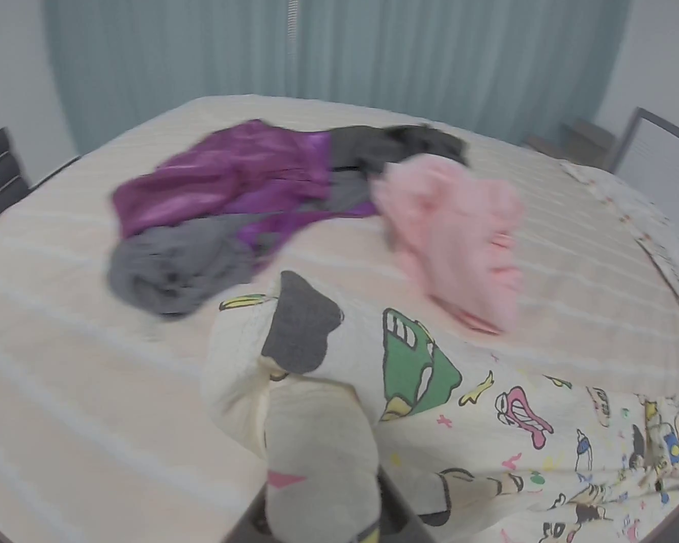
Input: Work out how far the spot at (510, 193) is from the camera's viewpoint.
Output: Maybe 23.2 cm.
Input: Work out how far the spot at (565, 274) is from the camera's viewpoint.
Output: Maybe 32.7 cm.
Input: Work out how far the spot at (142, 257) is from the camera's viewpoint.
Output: Maybe 18.0 cm.
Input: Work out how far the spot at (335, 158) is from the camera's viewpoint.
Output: Maybe 34.9 cm.
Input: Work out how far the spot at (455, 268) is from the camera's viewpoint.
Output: Maybe 21.0 cm.
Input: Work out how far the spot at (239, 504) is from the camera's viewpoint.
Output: Maybe 11.5 cm.
